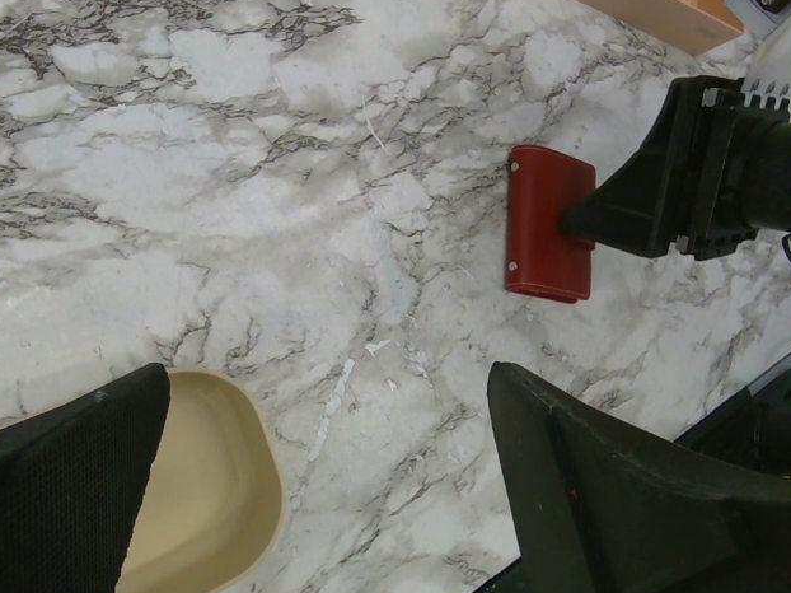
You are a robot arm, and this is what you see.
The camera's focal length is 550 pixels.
Operator: The tan tray at (209, 521): left or right of the hand?
Robot: Left
